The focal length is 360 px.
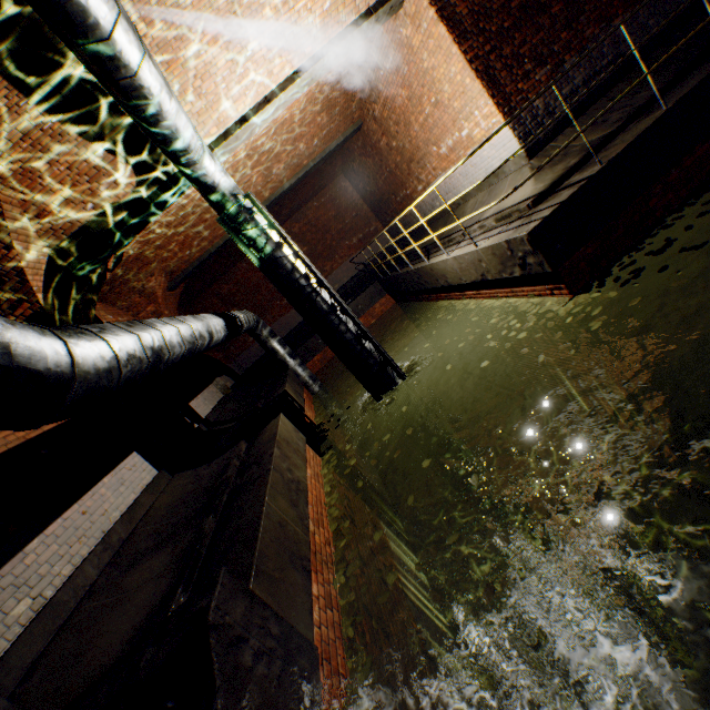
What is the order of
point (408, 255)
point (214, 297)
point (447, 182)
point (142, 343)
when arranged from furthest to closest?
point (214, 297), point (408, 255), point (447, 182), point (142, 343)

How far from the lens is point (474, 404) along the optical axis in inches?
458

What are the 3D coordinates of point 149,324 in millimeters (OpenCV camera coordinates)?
(-2070, -307, 3570)

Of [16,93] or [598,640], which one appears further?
[598,640]

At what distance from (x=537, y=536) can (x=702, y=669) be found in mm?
2775

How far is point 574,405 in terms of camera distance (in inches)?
309

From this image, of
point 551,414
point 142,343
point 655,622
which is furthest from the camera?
point 551,414

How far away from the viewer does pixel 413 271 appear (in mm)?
10023

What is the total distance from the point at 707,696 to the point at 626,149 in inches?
270

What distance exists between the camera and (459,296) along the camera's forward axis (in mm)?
8750

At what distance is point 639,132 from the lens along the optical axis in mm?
5000

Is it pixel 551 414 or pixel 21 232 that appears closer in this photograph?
pixel 21 232

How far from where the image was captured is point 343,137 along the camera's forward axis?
1130 centimetres

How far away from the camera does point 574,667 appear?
4930 millimetres

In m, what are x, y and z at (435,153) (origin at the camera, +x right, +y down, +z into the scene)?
(2.13, -5.34, 9.41)

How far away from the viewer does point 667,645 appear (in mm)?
4637

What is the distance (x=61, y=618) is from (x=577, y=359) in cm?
789

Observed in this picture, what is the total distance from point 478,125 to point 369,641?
29.6ft

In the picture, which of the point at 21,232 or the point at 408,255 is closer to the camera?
the point at 21,232

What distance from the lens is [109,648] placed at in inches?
118

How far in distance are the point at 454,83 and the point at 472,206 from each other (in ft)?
8.74

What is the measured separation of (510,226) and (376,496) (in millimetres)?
6543

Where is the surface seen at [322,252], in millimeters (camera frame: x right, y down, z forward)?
(-1515, -4751, 16438)
